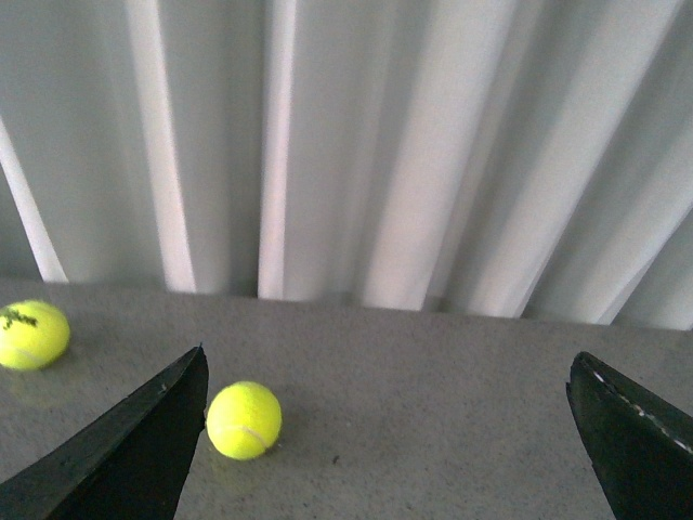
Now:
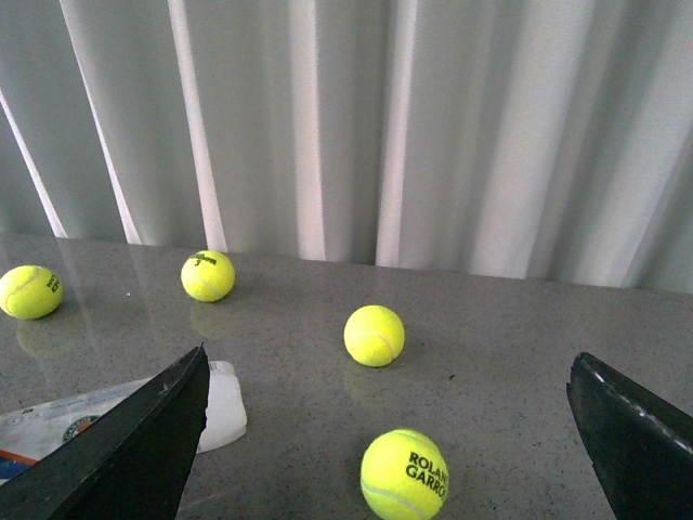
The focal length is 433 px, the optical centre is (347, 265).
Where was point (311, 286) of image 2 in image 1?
[175, 332]
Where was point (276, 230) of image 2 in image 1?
[134, 252]
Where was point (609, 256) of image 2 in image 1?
[503, 287]
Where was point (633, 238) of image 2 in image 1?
[528, 273]
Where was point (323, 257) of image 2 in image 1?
[193, 288]
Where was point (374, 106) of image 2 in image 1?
[248, 117]
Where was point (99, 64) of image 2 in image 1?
out of view
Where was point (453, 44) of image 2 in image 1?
[344, 54]
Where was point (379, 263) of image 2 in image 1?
[261, 295]
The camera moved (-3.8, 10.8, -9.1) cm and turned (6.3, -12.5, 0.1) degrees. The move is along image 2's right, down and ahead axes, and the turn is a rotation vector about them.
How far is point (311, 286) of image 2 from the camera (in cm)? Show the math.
Same point in image 1: (175, 332)
Lens distortion: small
Corrected for the turn = (175, 332) rotated by (-6.3, 12.5, -0.1) degrees = (275, 377)
Parallax in y = 377 - 286 = 91 px
Pixels from centre = 377 - 265 = 112 px
Depth = (focal length · move down - pixels from centre · move ahead) / parallax = (433 · 10.8 - 112 · (-9.1)) / 91 = (4676.4 - (-1019.2)) / 91 = 5695.6 / 91 = 62.6 cm
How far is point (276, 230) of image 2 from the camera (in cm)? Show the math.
Same point in image 1: (134, 252)
Lens distortion: small
Corrected for the turn = (134, 252) rotated by (-6.3, 12.5, -0.1) degrees = (241, 299)
Parallax in y = 299 - 230 = 69 px
Pixels from centre = 299 - 265 = 34 px
Depth = (focal length · move down - pixels from centre · move ahead) / parallax = (433 · 10.8 - 34 · (-9.1)) / 69 = (4676.4 - (-309.4)) / 69 = 4985.8 / 69 = 72.3 cm
